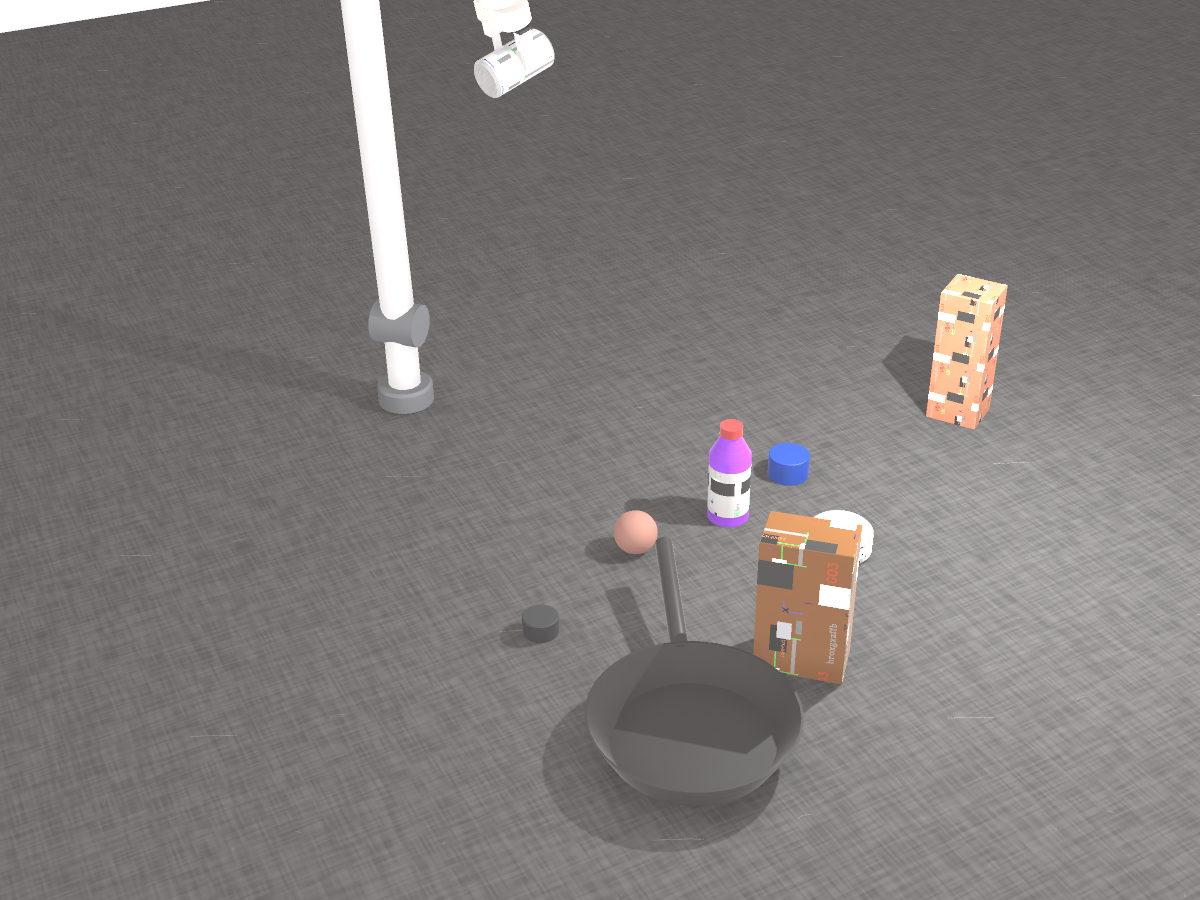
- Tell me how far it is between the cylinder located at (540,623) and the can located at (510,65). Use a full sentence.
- A string stretched from the cylinder located at (540,623) to the can located at (510,65) would measure 3.4 ft.
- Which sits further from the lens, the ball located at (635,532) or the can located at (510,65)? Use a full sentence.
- In terms of distance to the camera, between the can located at (510,65) and the ball located at (635,532) the larger belongs to the can.
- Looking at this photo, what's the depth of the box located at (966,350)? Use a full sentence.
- The box located at (966,350) is at a depth of 7.2 ft.
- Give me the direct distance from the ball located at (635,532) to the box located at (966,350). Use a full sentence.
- The estimated distance from the box located at (966,350) to the ball located at (635,532) is 1.9 ft.
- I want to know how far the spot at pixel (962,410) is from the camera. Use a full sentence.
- As far as I can tell, the spot at pixel (962,410) is 7.4 ft from the camera.
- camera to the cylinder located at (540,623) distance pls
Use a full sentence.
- The distance from the camera to the cylinder located at (540,623) comes out to 6.1 ft.
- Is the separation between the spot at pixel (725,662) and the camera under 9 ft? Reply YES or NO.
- YES
